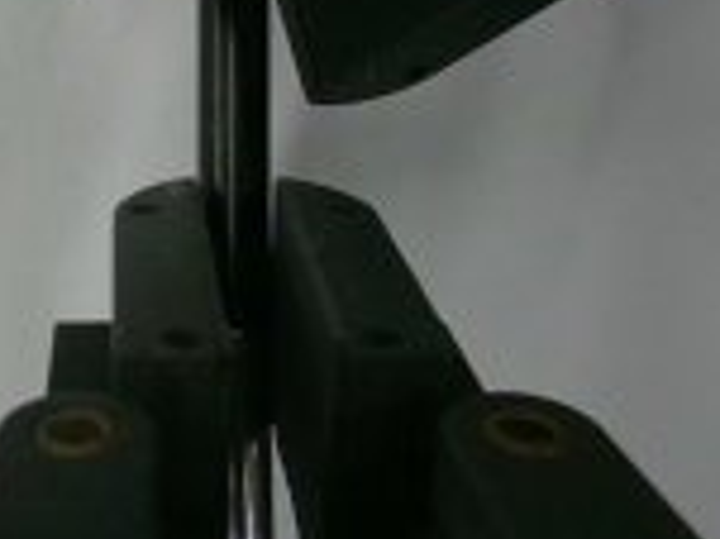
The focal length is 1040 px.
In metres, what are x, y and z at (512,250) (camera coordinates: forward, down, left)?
(0.172, -0.003, -0.023)

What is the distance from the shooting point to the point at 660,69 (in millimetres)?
177

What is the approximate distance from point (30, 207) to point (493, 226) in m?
0.073

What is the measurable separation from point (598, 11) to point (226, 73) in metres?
0.091

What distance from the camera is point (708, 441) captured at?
17.9cm

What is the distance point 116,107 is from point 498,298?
0.067 metres

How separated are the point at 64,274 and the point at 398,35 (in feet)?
0.230

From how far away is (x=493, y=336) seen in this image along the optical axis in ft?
0.561

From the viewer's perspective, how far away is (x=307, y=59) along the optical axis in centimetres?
11.8

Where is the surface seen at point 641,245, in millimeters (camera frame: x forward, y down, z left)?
(176, -4, -44)

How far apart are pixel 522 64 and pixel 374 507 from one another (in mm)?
112

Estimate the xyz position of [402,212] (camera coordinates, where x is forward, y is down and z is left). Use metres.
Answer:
(0.167, -0.009, -0.006)

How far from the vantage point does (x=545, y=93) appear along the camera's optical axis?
6.80 inches

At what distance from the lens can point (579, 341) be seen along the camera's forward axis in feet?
0.572

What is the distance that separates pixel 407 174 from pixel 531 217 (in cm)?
2.1

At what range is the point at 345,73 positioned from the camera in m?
0.117

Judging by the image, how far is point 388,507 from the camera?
75 millimetres

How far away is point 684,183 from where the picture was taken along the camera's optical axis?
178mm
